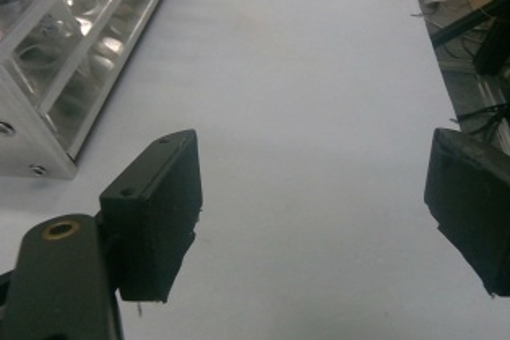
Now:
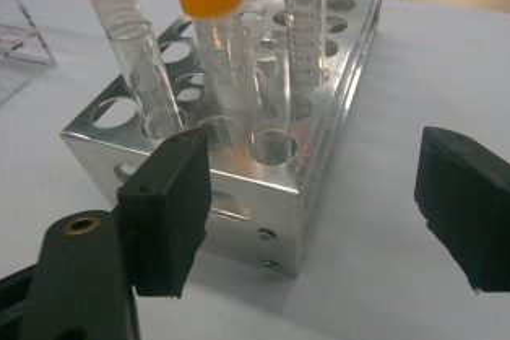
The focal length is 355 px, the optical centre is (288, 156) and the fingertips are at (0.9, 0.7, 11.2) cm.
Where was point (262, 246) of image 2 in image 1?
[13, 146]
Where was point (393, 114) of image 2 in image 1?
[192, 33]
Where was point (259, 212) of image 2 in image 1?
out of view
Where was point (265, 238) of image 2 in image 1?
[3, 132]
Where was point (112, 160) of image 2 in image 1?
out of view
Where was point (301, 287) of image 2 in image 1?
[75, 186]
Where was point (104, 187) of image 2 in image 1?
out of view
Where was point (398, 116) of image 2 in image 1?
[196, 34]
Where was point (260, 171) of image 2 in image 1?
out of view
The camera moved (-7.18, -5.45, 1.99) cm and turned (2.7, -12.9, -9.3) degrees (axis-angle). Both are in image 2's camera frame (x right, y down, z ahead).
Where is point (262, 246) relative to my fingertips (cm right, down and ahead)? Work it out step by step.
Same point in image 1: (13, 146)
Lens distortion: small
With the camera's turn undone = (13, 146) rotated by (-2.7, 12.9, 9.3) degrees = (127, 130)
Disparity in x = 127 - 262 = -135 px
Pixels from centre = 127 - 288 = -161 px
Depth = (focal length · move right - pixels from centre · move ahead) / disparity = (355 · (-7.18) - (-161) · 1.99) / (-135) = (-2548.9 - (-320.39)) / (-135) = -2228.51 / (-135) = 16.5 cm
Right of the camera = (x - centre x) · depth / focal length = (262 - 288) · 16.5 / 355 = -1.2 cm
Down from the camera = (y - centre y) · depth / focal length = (246 - 156) · 16.5 / 355 = 4.2 cm
From the fingertips = (right, down, depth) - fingertips = (-1.2, 4.2, 16.5) - (0.9, 0.7, 11.2) = (-2.1, 3.5, 5.3) cm
Would closing now pinch that exact spot? no
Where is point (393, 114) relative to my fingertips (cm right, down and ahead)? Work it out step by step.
Same point in image 1: (192, 33)
Lens distortion: small
With the camera's turn undone = (192, 33) rotated by (-2.7, 12.9, 9.3) degrees = (293, 48)
Disparity in x = 293 - 393 = -100 px
Pixels from centre = 293 - 288 = 5 px
Depth = (focal length · move right - pixels from centre · move ahead) / disparity = (355 · (-7.18) - 5 · 1.99) / (-100) = (-2548.9 - 9.95) / (-100) = -2558.85 / (-100) = 25.6 cm
Right of the camera = (x - centre x) · depth / focal length = (393 - 288) · 25.6 / 355 = 7.6 cm
Down from the camera = (y - centre y) · depth / focal length = (114 - 156) · 25.6 / 355 = -3.0 cm
From the fingertips = (right, down, depth) - fingertips = (7.6, -3.0, 25.6) - (0.9, 0.7, 11.2) = (6.7, -3.7, 14.4) cm
Would closing now pinch that exact spot? no
